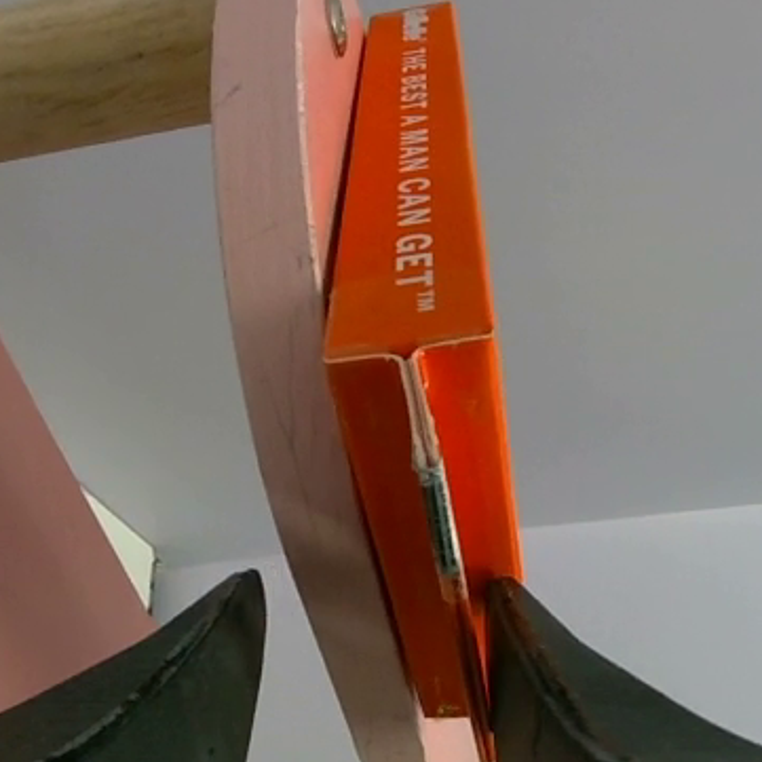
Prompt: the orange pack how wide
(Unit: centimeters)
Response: 2.5cm

